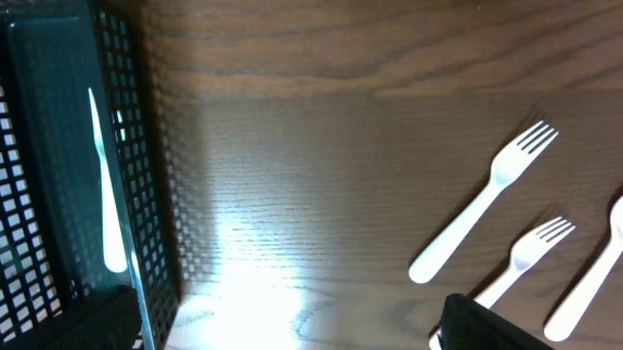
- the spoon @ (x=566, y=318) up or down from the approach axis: Down.
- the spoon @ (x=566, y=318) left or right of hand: Right.
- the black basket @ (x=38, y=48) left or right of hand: Left.
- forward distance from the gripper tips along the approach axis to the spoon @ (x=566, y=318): 16.4 centimeters.
